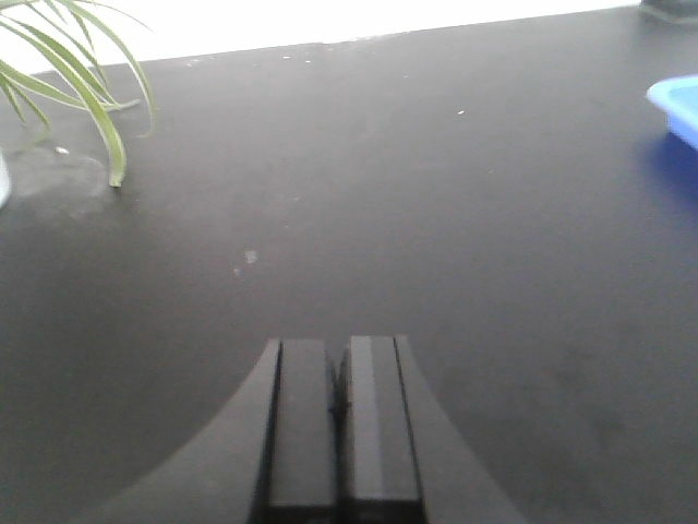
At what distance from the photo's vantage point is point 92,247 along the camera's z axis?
1.324 feet

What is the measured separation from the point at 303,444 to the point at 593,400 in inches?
8.37

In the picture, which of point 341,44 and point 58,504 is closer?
point 58,504

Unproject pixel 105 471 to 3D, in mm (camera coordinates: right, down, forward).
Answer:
(-106, 106, 247)

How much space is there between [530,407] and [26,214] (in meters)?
0.414

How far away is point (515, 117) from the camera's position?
0.512m

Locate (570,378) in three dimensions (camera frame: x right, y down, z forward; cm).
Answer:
(11.4, 6.8, 26.4)

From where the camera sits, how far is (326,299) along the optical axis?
12.99 inches

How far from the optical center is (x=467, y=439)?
0.243 metres

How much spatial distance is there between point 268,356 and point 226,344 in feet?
0.678

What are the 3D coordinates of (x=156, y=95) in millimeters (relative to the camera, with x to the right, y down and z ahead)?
(-220, -175, 660)

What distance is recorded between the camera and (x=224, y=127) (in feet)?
1.856

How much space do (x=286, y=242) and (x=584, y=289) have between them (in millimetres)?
194

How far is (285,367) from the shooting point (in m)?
0.104

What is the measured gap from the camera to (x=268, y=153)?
0.503m

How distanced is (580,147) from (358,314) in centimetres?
26.2

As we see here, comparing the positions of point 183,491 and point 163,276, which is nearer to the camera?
point 183,491

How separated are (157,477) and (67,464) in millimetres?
219

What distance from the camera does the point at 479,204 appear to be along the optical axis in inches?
15.64

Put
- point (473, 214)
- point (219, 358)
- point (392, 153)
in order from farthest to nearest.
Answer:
point (392, 153) → point (473, 214) → point (219, 358)

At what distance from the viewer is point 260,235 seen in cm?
39.5

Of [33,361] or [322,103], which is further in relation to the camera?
[322,103]

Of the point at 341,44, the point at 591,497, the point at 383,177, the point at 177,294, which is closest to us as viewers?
the point at 591,497
